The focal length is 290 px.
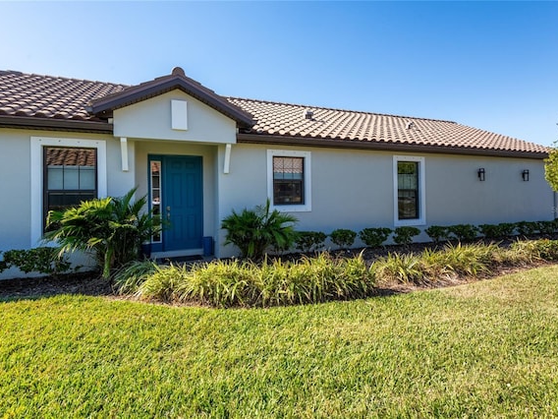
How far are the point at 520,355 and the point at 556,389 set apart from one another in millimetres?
555

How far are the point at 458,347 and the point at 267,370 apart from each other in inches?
87.8

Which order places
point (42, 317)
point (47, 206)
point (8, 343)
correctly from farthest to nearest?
point (47, 206), point (42, 317), point (8, 343)

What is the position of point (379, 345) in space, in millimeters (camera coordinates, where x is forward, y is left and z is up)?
(3413, -1171, -1586)

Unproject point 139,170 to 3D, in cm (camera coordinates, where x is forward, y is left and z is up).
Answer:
(762, 373, 103)

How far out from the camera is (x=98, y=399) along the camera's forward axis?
2453mm

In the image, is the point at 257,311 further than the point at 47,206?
No

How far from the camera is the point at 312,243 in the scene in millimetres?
8014

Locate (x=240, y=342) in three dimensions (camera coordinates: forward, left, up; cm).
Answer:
(344, 46, -158)

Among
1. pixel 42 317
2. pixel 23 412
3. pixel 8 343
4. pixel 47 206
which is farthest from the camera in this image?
pixel 47 206

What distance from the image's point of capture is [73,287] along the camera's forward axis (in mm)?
5474

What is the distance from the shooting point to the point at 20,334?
3.50 m

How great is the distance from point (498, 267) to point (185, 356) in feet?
24.4

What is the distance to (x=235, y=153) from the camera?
7.83m

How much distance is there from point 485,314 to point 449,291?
1073 millimetres

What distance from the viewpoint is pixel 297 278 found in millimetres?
5037

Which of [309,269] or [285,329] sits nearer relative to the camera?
[285,329]

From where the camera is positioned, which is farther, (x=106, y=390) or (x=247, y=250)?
(x=247, y=250)

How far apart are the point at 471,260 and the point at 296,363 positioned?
5.46 m

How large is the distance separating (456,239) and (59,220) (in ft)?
37.9

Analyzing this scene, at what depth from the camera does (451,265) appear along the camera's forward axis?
6498mm

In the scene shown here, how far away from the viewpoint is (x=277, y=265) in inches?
226

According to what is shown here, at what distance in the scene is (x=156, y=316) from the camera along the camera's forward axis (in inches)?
163
